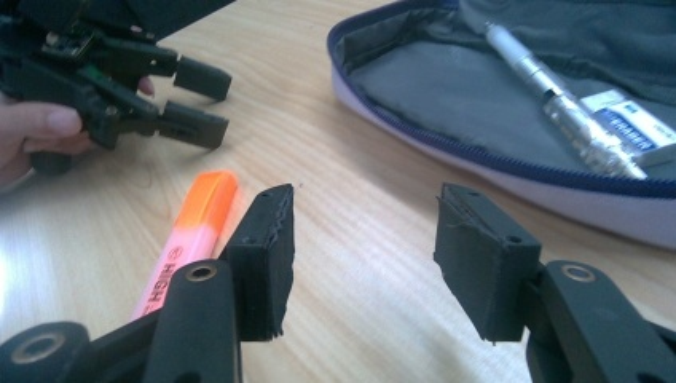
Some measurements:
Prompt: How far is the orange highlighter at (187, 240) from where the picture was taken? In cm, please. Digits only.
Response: 17.3

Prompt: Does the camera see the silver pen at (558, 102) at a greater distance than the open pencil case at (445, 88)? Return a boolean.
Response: false

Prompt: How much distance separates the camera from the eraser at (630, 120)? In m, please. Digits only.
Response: 0.155

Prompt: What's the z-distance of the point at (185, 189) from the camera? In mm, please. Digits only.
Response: 221

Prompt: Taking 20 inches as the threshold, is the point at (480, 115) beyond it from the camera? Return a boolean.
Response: false

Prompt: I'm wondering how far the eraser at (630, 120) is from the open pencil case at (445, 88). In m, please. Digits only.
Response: 0.095

